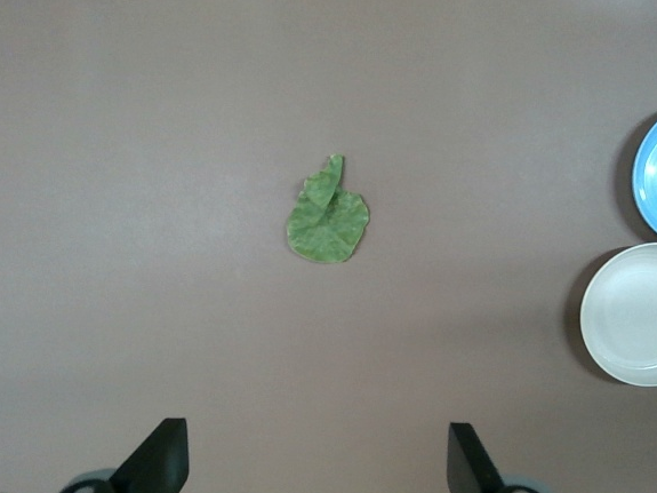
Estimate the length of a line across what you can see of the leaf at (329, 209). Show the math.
True size ≈ 9.7 cm
Edges: (300, 196), (364, 225)
Size in the image = √((364 - 300)² + (225 - 196)²) = 70 px
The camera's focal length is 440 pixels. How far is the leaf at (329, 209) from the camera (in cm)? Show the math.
Depth = focal length × true size / size in the image = 440 × 9.7 / 70 = 61.0 cm
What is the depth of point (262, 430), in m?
0.646
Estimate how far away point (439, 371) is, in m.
0.633
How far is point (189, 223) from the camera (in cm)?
61.7
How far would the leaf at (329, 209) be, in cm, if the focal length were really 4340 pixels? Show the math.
Depth = focal length × true size / size in the image = 4340 × 9.7 / 70 = 601.4 cm
